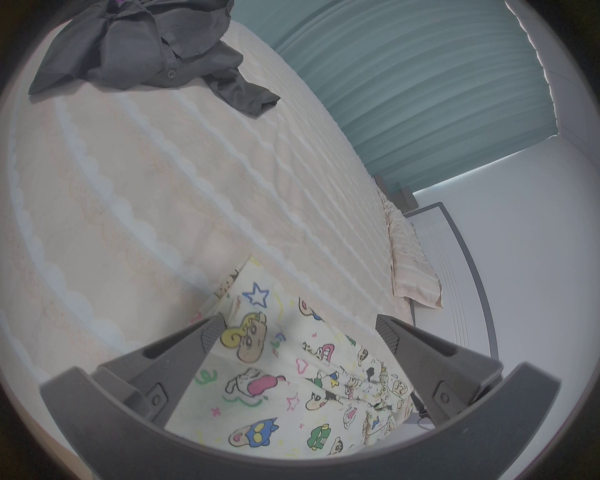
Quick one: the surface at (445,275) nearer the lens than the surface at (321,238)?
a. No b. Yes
a. No
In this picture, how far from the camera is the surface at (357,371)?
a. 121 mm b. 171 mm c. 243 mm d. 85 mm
c. 243 mm
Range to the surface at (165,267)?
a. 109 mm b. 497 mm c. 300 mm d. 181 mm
a. 109 mm
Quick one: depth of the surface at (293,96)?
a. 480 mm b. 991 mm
a. 480 mm
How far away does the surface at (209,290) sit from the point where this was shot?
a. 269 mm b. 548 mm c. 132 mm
c. 132 mm
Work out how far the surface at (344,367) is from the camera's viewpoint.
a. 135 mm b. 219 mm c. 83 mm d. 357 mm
b. 219 mm
